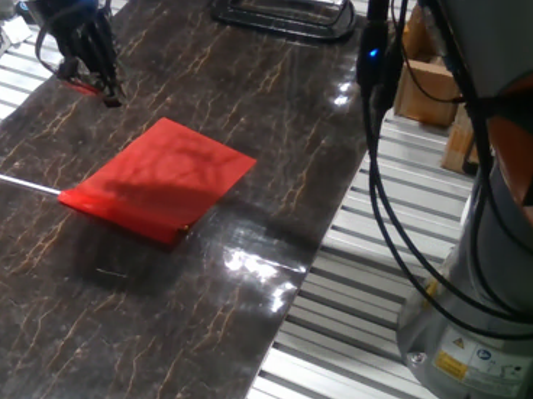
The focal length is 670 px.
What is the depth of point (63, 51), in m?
0.737
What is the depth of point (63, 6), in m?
0.697
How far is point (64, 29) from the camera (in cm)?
71.5
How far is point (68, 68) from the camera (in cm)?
73.4
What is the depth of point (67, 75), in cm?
73.2
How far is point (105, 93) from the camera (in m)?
0.801
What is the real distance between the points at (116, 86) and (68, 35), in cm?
10.7
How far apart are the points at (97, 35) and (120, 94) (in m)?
0.086
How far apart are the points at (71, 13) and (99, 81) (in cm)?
9.2
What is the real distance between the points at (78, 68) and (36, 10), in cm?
7.4
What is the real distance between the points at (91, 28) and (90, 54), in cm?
3.1
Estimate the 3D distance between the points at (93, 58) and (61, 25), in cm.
6.0
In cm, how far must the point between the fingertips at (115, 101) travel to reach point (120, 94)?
1.2
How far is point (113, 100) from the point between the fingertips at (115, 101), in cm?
1.7
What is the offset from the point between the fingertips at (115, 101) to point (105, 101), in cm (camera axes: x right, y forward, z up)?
-1.0, -1.8, -0.4
